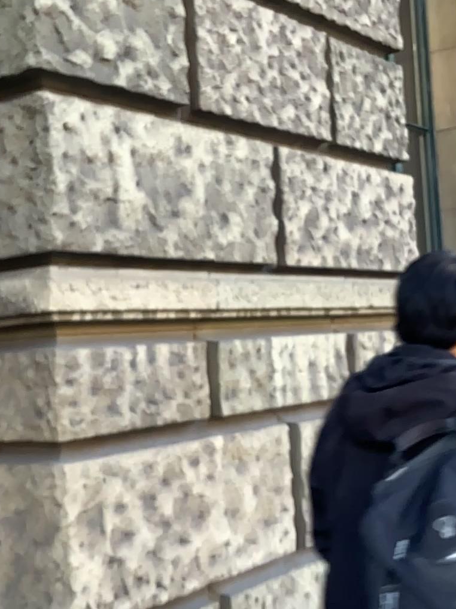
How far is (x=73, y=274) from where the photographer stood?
2.74m

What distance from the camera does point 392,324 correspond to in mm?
1998

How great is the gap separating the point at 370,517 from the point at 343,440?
0.19m

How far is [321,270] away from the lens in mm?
3669

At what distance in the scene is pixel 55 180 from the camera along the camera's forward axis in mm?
2636

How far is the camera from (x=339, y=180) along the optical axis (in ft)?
12.7

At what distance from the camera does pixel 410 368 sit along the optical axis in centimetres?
191

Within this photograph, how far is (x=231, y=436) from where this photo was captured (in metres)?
3.20

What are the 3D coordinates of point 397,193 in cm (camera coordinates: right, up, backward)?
(75, 49, -427)

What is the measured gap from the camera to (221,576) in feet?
10.2

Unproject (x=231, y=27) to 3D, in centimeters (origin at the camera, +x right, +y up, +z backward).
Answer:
(1, 97, -337)

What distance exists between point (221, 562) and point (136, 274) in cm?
97

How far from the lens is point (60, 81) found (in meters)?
2.69

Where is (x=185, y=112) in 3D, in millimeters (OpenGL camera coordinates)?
(-136, 620, -3118)

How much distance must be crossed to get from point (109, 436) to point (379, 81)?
2191 mm
